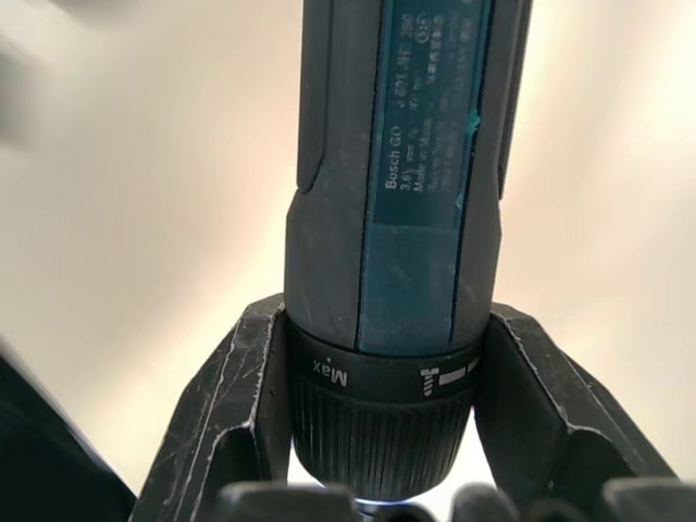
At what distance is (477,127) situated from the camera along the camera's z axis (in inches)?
2.44

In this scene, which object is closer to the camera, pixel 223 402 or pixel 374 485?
pixel 223 402

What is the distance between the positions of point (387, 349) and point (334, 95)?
1.57 inches

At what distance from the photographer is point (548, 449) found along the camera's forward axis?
0.061 m

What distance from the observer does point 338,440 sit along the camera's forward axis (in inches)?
3.07

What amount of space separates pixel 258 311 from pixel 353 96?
43 mm

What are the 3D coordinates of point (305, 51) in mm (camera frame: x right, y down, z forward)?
(-7, -32, 67)

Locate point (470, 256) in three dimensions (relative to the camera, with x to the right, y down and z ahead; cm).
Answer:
(1.9, 0.0, 6.7)

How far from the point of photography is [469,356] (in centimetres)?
7.5

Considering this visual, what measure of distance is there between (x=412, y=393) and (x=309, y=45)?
0.190ft

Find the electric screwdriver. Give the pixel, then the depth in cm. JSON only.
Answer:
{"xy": [397, 207], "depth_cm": 6.3}

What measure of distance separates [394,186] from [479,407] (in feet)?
0.168

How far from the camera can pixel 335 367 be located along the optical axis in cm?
7.2

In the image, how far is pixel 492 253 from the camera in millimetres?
70

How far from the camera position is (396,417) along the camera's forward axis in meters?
0.073

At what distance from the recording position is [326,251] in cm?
6.8
